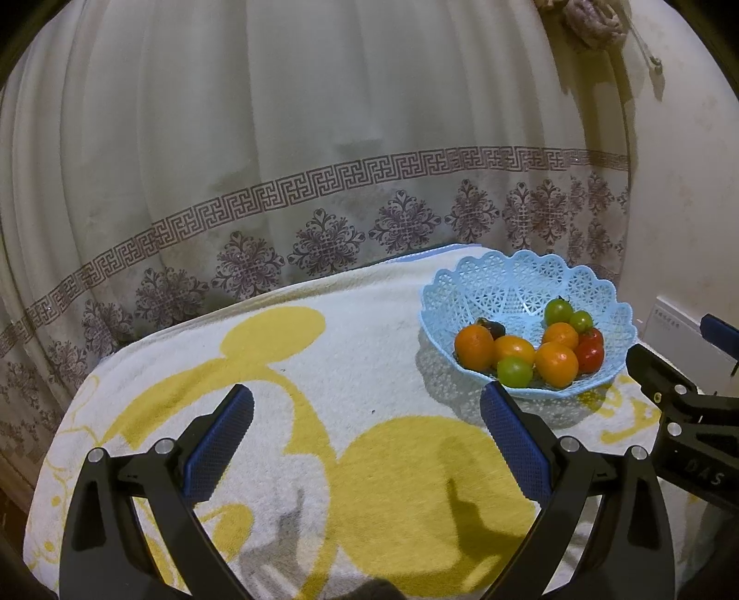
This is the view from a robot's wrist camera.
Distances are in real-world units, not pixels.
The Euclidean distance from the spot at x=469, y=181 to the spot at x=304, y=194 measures 33 cm.
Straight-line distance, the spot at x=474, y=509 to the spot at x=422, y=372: 14 cm.
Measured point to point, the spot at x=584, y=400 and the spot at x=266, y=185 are 51 cm apart.
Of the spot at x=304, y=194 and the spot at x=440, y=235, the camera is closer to the spot at x=304, y=194.
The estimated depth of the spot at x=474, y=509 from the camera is 14 cm.
